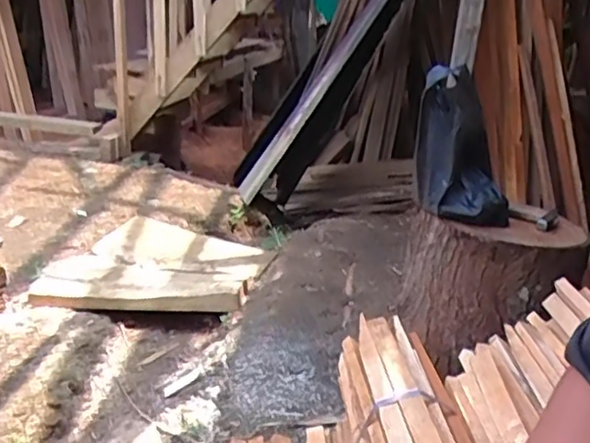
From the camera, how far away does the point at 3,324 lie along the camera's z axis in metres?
1.742

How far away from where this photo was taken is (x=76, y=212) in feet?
8.170

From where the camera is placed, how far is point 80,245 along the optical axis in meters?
2.280

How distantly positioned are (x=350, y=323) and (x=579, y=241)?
2.569 ft

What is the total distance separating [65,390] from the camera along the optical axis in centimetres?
151.7

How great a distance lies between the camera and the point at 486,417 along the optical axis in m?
0.864

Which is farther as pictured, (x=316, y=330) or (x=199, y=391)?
(x=316, y=330)

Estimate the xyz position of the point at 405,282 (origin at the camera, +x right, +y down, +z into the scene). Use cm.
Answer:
(23.8, 13.1, 133.3)

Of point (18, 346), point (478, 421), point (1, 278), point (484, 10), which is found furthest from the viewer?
point (484, 10)

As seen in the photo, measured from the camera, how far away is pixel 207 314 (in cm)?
188.4

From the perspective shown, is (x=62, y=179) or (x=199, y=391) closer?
(x=199, y=391)

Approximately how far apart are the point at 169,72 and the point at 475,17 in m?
1.377

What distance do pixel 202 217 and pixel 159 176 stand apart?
456 millimetres

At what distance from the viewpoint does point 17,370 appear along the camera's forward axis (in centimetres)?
155.7

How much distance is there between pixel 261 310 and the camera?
5.951ft

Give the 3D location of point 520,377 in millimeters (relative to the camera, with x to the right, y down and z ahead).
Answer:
(345, 239, 948)

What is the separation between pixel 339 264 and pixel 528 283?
1024 mm

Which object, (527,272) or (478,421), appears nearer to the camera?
(478,421)

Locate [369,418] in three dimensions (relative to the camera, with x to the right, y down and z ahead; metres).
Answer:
(0.104, 0.275, 0.861)

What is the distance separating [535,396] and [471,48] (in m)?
2.079

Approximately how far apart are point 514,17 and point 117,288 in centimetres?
202.4

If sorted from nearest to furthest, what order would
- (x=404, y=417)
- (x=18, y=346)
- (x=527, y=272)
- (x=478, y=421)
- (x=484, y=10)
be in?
(x=404, y=417) → (x=478, y=421) → (x=527, y=272) → (x=18, y=346) → (x=484, y=10)

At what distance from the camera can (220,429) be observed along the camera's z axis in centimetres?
139.0
